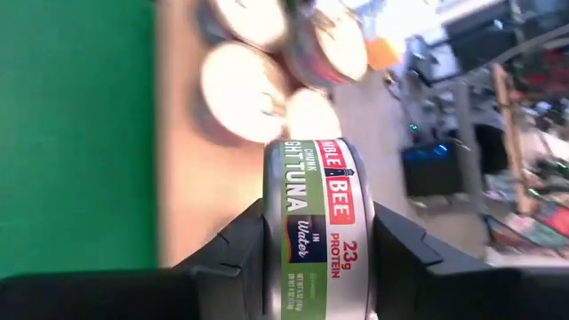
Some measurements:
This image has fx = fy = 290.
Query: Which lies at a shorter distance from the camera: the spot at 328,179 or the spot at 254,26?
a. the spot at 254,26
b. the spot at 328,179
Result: b.
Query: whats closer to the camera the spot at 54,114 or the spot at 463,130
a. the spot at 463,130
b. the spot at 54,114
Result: b.
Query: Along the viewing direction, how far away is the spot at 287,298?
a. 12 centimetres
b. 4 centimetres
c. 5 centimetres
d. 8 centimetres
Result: d.
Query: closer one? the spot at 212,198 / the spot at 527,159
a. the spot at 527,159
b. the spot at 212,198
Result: b.
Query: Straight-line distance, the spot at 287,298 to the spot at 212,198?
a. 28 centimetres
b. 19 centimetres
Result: b.
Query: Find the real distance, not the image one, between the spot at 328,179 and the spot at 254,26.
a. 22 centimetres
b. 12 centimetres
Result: a.
